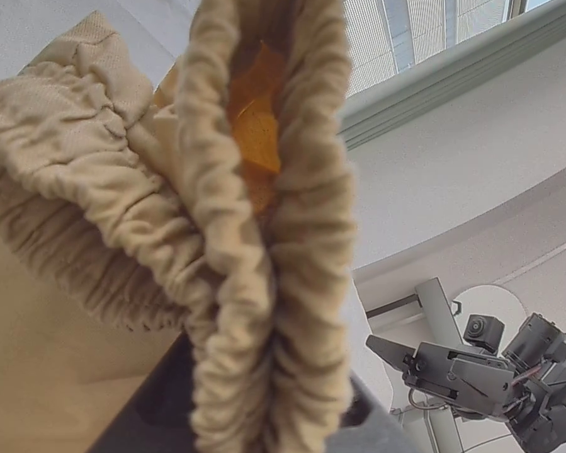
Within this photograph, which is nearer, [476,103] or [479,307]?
[476,103]

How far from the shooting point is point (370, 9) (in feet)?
4.187

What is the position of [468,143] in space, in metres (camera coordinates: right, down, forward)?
(1.208, -0.469, 1.929)

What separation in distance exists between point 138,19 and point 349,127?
1.720 meters

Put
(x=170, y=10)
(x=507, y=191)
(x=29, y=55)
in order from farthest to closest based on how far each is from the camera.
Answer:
(x=507, y=191) → (x=170, y=10) → (x=29, y=55)

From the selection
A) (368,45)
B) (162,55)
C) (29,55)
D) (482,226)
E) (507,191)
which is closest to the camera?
(29,55)

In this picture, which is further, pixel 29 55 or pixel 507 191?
pixel 507 191

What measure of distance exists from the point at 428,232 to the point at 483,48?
1.156m

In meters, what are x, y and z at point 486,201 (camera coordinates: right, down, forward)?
(1.252, -0.095, 1.870)

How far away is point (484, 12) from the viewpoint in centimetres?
153.3

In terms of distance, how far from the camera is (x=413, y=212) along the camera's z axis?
2.023 m

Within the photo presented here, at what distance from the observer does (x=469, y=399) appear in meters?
0.274

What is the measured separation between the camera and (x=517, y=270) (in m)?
2.341

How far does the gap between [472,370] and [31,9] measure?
1.574ft

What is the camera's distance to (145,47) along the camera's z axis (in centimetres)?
37.3

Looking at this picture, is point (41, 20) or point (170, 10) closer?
point (41, 20)

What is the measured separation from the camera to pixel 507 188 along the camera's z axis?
1.828 metres

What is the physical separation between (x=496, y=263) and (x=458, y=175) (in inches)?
37.70

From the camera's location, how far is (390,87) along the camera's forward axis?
1750mm

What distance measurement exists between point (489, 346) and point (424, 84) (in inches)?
73.60

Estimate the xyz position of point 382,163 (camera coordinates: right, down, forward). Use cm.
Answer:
(66.5, -39.5, 211.6)

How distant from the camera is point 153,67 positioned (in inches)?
14.98

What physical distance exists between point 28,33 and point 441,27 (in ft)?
6.568
